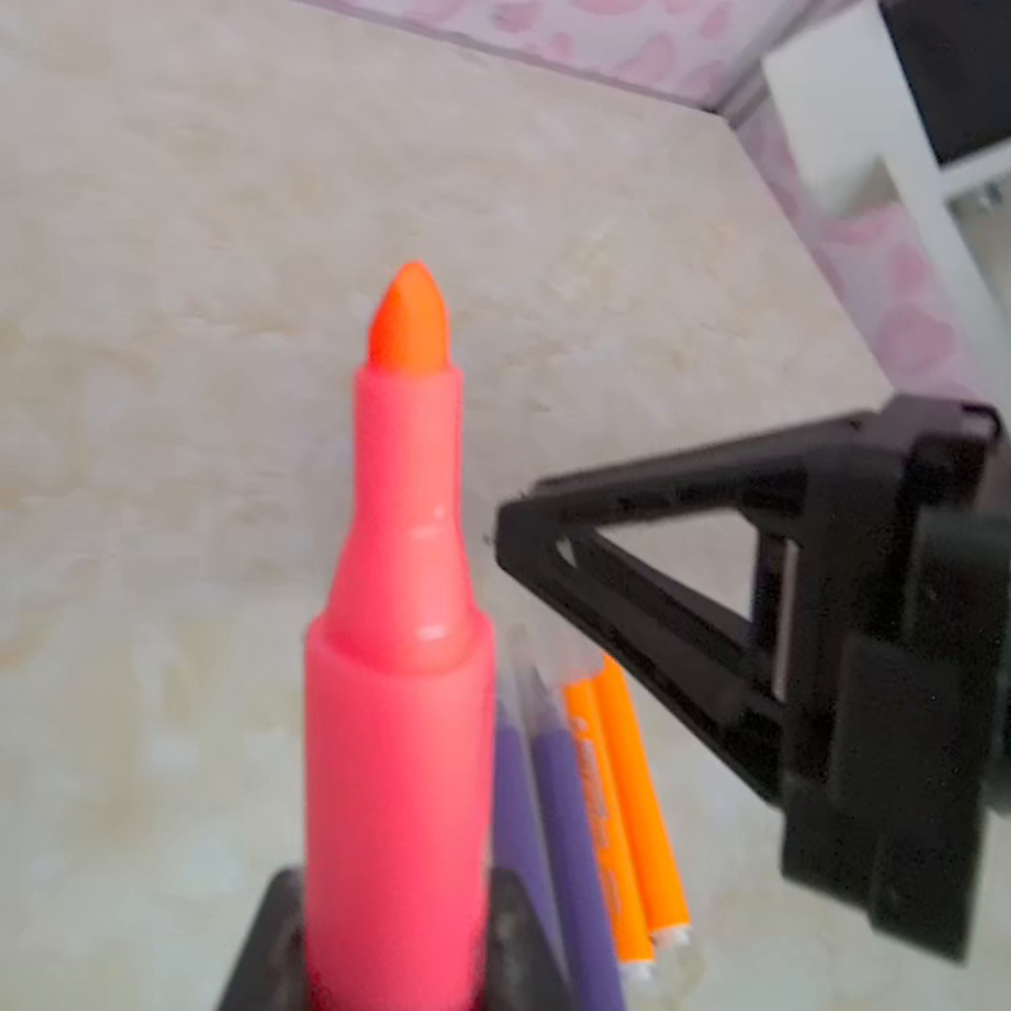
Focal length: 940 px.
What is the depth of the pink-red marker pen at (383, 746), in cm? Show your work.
Actual span ≈ 1.5 cm
Edge pixels: (306, 746), (491, 746)
Apparent span = 491 - 306 = 185 px
Distance from the camera = focal length · actual span / apparent span = 940 · 1.5 / 185 = 7.6 cm
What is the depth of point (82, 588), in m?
0.31
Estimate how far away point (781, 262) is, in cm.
71.5
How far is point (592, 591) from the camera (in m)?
0.21
